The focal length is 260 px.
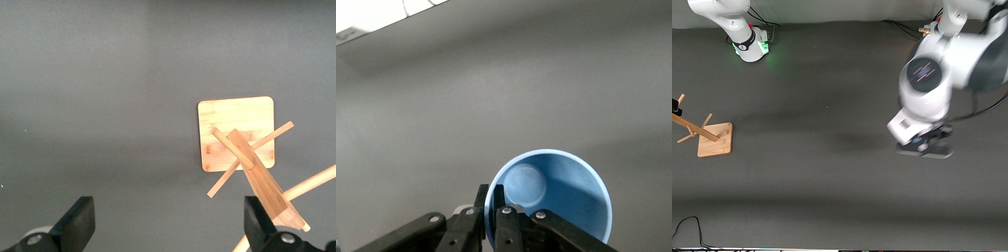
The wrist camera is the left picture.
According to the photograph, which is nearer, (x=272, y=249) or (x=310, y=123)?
(x=272, y=249)

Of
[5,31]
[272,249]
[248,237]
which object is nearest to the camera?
[272,249]

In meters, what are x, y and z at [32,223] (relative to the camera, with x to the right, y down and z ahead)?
(-0.337, 0.242, 0.664)

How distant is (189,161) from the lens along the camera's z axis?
0.593 metres

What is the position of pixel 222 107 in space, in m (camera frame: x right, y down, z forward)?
(0.119, -0.040, 0.549)

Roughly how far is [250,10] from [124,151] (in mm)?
416

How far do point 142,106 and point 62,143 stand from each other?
0.211 metres

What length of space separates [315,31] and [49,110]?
609mm

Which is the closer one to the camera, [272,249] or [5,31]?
[272,249]

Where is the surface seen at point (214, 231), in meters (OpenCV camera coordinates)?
(0.112, 0.254, 0.624)

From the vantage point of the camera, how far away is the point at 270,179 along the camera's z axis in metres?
0.293

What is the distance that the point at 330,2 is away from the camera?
0.495 m

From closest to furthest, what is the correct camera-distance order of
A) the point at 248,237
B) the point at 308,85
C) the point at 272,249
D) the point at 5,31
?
the point at 272,249 < the point at 248,237 < the point at 308,85 < the point at 5,31

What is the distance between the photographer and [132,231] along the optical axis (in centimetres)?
64.3

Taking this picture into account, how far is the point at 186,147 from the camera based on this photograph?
58.6 centimetres

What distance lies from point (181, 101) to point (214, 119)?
0.083 metres

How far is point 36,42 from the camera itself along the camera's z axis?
0.570 meters

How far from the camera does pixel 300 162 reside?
56.9 centimetres

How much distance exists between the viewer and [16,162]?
2.082 feet

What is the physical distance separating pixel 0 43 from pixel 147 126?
376 millimetres

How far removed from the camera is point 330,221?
23.25 inches

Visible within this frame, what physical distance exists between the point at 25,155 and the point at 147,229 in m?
0.345
